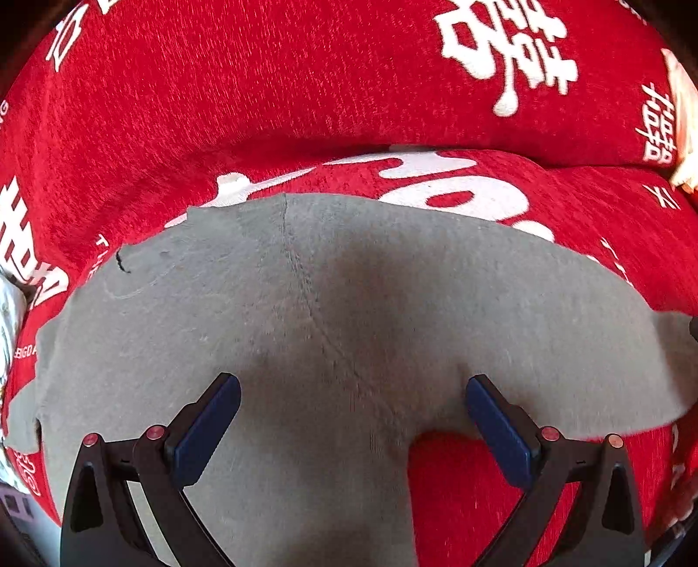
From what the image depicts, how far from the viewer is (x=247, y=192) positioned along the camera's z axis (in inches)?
9.67

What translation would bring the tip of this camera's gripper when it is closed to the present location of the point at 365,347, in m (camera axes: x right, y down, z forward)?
(0.007, -0.009, 0.005)

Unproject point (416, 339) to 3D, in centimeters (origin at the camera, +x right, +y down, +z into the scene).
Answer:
(3.3, 2.1, 13.3)

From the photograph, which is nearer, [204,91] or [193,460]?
[193,460]

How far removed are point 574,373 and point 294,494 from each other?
16.2 centimetres

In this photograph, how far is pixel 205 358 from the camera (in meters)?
0.144

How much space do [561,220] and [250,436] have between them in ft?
0.933

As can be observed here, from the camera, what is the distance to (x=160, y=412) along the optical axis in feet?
0.422

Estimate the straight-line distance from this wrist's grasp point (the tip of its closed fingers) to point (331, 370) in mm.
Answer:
10

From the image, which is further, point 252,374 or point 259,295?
point 259,295

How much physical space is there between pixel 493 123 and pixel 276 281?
0.815 ft

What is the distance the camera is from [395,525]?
0.280 ft

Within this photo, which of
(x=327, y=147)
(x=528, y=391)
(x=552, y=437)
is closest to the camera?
(x=552, y=437)

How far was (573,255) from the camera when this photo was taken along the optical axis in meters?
0.149

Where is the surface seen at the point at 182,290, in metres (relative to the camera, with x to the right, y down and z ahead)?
(-0.129, -0.005, 0.177)

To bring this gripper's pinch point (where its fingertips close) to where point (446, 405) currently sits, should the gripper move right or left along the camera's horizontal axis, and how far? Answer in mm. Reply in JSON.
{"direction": "right", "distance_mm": 45}

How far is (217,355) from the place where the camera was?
0.144 meters

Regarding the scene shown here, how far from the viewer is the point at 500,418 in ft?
0.249

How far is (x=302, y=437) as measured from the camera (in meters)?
0.114

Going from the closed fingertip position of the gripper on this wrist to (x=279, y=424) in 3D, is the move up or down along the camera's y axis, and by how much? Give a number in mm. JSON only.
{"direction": "down", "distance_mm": 28}

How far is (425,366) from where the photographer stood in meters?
0.125

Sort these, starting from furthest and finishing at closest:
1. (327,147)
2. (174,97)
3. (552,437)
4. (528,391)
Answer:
(327,147), (174,97), (528,391), (552,437)

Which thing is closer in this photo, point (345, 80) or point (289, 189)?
point (345, 80)

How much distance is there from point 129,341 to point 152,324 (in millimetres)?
31

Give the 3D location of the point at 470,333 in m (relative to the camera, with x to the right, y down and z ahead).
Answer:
(0.062, 0.019, 0.130)

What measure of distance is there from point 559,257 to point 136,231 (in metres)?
0.446

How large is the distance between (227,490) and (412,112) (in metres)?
0.298
